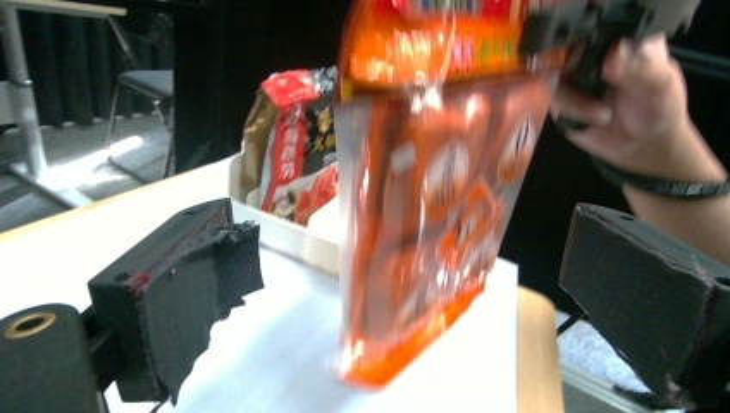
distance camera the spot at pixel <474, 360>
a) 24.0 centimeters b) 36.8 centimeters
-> b
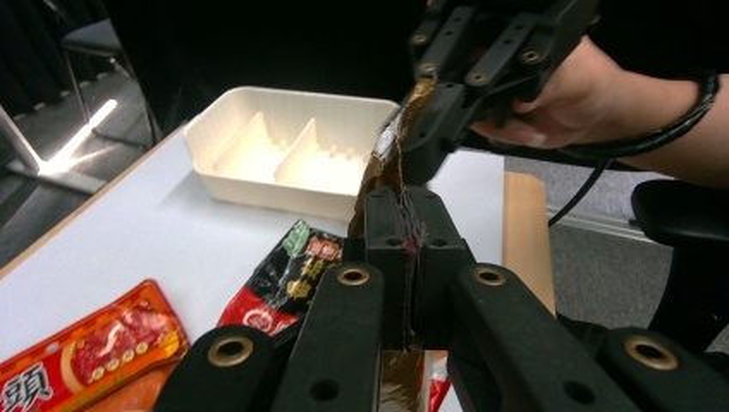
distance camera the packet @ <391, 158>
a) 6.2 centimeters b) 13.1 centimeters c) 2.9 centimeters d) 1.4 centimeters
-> b
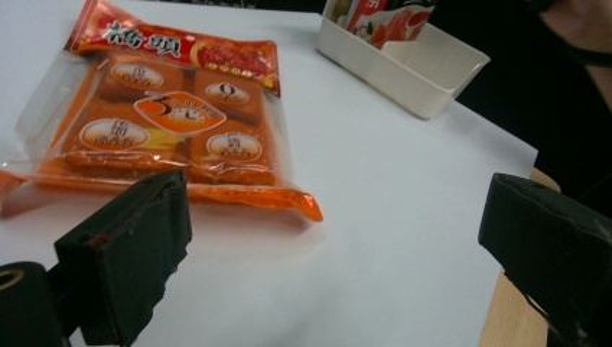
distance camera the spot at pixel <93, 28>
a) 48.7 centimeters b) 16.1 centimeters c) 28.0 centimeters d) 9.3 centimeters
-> c
